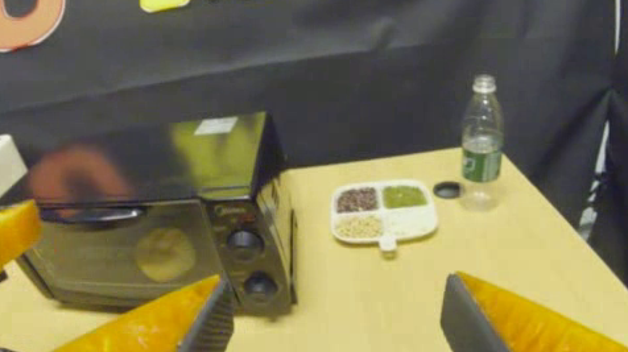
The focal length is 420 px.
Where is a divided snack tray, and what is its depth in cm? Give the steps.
Pixel: (384, 215)
Edges: (330, 215), (436, 215)
Size in the image = 436 - 330 = 106 px
Real size ≈ 15.0 cm
Distance from the camera = focal length × real size / size in the image = 420 × 15.0 / 106 = 59.4 cm
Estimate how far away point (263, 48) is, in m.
0.870
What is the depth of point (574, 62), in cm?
86.4
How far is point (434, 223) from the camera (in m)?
0.548
